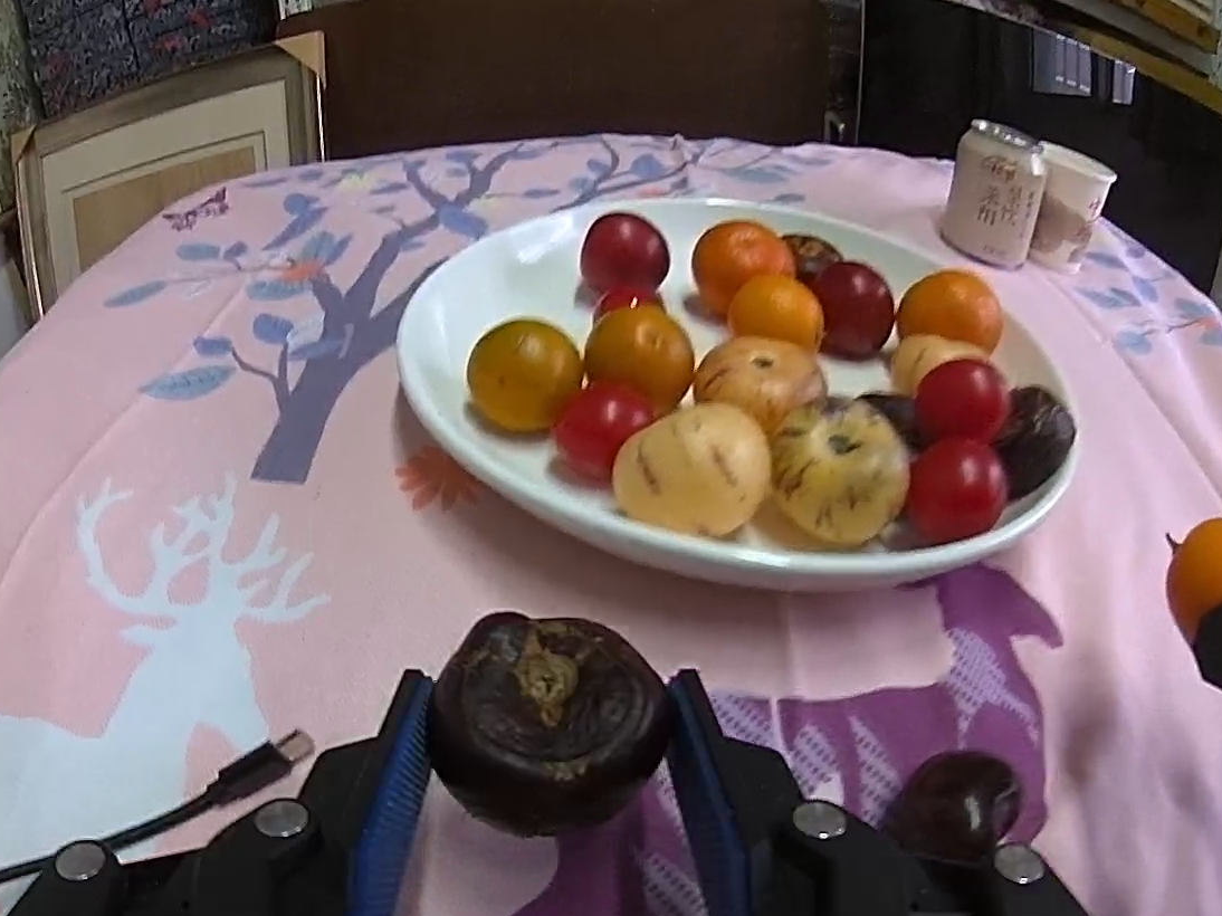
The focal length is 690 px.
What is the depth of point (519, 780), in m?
0.10
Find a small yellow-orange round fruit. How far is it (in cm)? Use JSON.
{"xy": [523, 372], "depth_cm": 21.0}
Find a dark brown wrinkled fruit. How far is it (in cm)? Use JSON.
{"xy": [547, 725], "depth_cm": 10.5}
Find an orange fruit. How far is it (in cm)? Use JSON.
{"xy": [951, 302], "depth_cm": 22.2}
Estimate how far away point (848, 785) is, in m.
0.15
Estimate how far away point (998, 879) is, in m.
0.06
